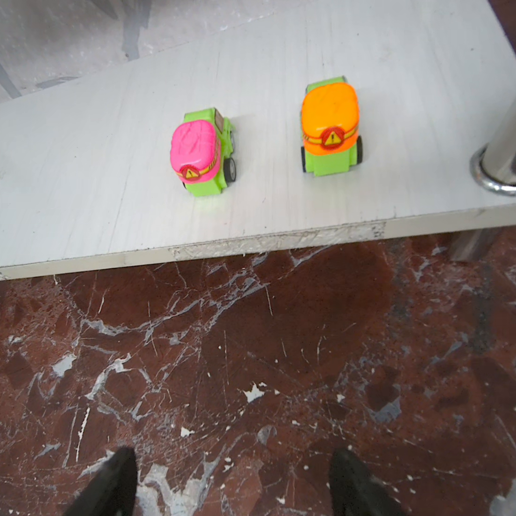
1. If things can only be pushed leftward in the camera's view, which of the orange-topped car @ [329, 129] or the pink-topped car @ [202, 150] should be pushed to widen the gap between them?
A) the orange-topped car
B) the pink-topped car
B
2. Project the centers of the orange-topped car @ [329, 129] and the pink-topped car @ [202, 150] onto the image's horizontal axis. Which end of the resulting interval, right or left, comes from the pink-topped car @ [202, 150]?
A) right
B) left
B
